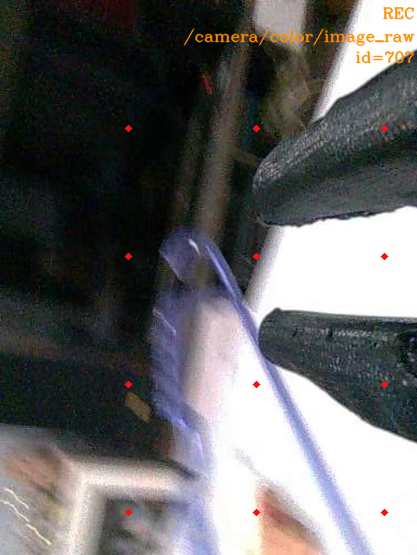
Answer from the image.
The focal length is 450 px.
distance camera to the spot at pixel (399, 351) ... 5.7 cm
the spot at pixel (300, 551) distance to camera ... 41.5 cm
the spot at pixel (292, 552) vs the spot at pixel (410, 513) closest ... the spot at pixel (410, 513)
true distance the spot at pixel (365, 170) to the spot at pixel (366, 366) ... 2.9 cm
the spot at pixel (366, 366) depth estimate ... 6.2 cm
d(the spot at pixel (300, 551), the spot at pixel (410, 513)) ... 14.0 cm
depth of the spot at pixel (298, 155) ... 7.6 cm
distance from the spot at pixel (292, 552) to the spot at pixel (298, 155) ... 45.3 cm
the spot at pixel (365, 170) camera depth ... 6.6 cm
